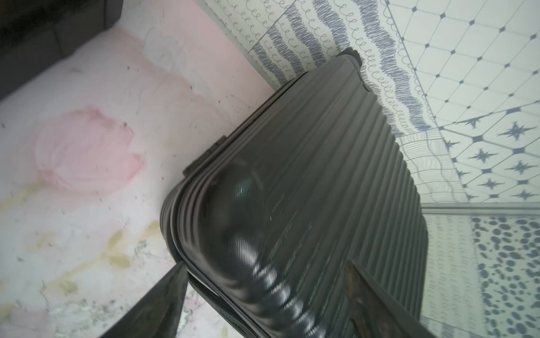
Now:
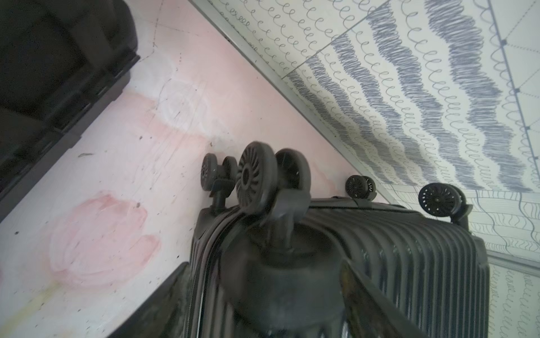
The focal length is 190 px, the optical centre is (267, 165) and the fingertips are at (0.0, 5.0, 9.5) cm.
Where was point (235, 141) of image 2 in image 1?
[211, 89]
